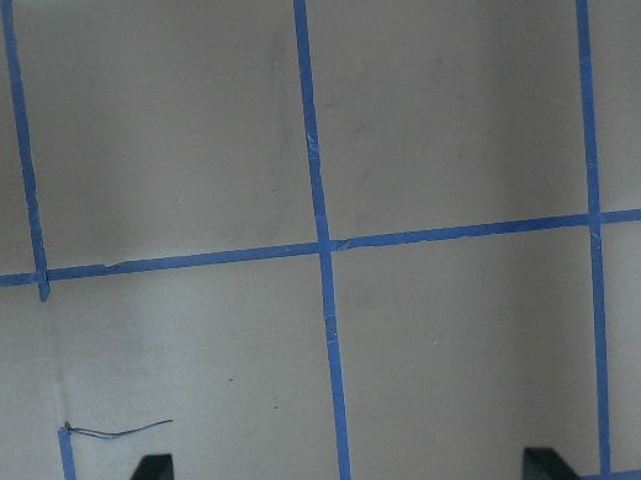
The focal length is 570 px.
What's the z-distance of the surface at [317, 470] from the camera? [millimeters] 514
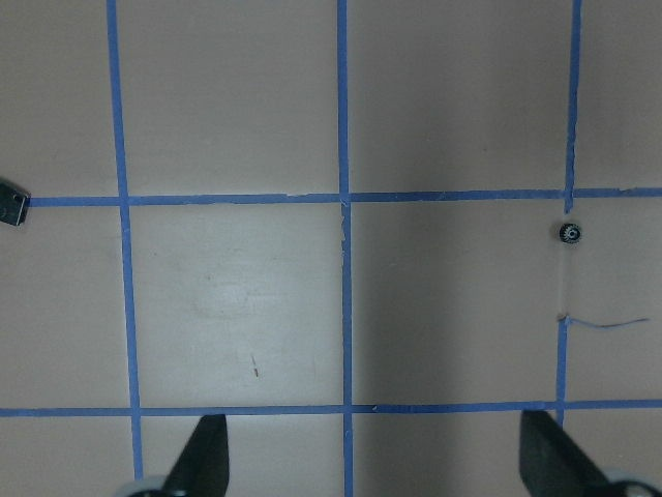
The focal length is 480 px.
What's the z-distance of the surface at [432, 353] from the camera? [millimeters] 539
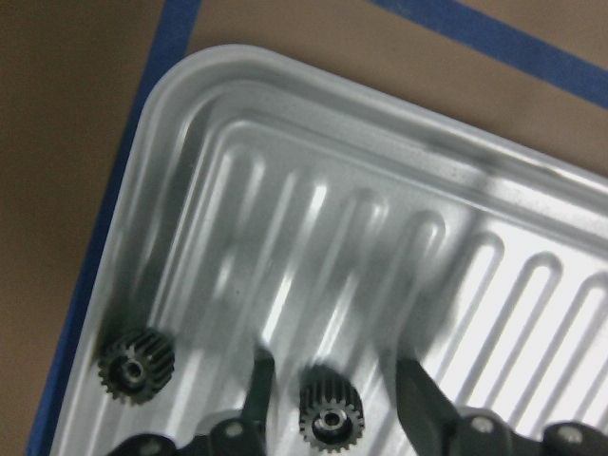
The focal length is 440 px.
What's the z-distance of the surface at [221, 172] from the camera? [millimeters] 135
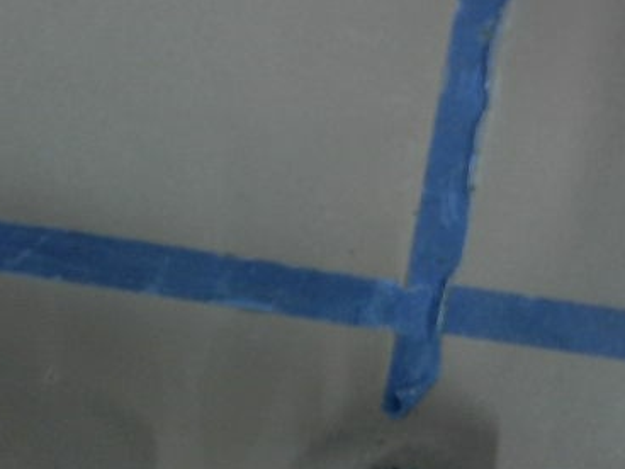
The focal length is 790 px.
What's the z-distance of the surface at [583, 214] from the camera? [millimeters] 152
